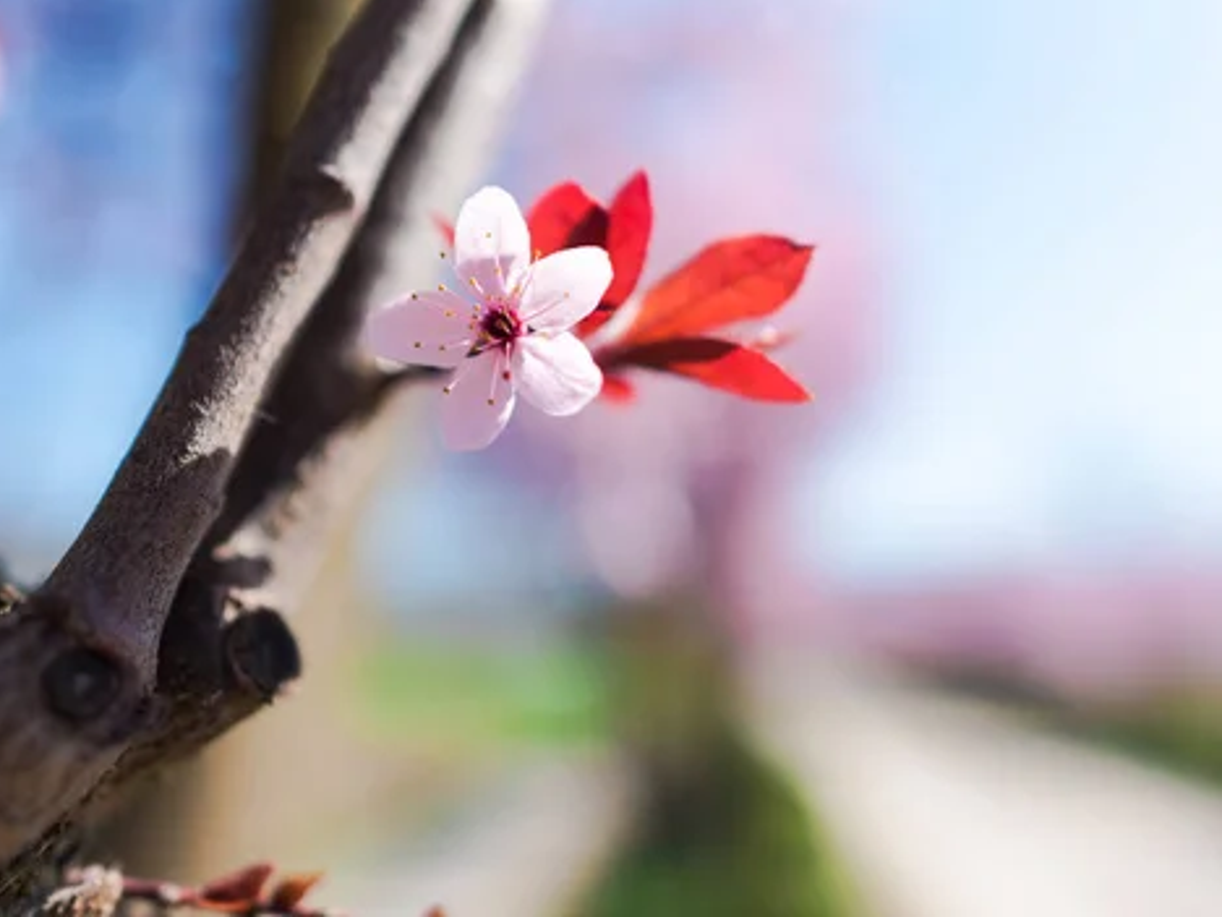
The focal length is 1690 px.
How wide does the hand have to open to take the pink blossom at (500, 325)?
0.9 in
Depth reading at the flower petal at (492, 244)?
6.2 in
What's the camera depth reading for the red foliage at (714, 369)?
6.5 in
